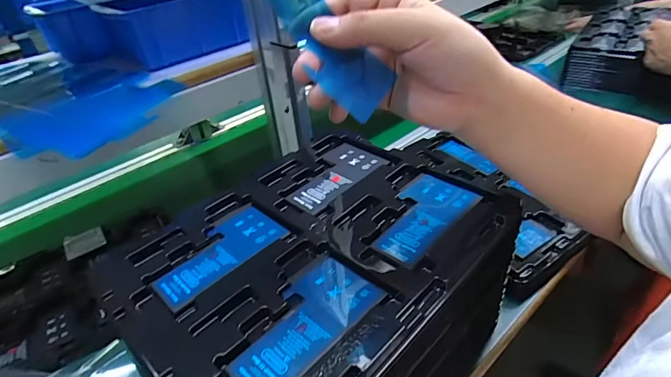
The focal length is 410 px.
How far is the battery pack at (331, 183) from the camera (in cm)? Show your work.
Edges: (291, 203), (365, 150)
Physical span ≈ 8.6 cm
Span in the image = √((365 - 291)² + (203 - 150)²) = 91 px
Distance = focal length × physical span / span in the image = 410 × 8.6 / 91 = 38.7 cm
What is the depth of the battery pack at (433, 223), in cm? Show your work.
Edges: (380, 253), (452, 184)
Physical span ≈ 8.0 cm
Span in the image = √((452 - 380)² + (253 - 184)²) = 100 px
Distance = focal length × physical span / span in the image = 410 × 8.0 / 100 = 32.8 cm
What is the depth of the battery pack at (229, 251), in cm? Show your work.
Edges: (158, 293), (269, 217)
Physical span ≈ 10.5 cm
Span in the image = √((269 - 158)² + (293 - 217)²) = 135 px
Distance = focal length × physical span / span in the image = 410 × 10.5 / 135 = 31.9 cm
